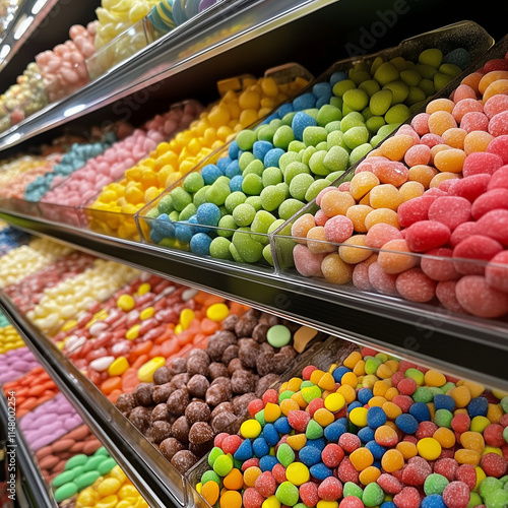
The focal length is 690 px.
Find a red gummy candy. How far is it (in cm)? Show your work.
Location: (474, 253)
Edges: (455, 267), (496, 241)
Size in the image = √((496 − 455)² + (267 − 241)²) = 49 px
Physical size ≈ 2.4 cm
Depth = focal length × physical size ÷ size in the image = 690 × 2.4 ÷ 49 = 33.8 cm
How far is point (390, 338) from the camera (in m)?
0.385
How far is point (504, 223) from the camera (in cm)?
34.4
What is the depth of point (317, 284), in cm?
44.0
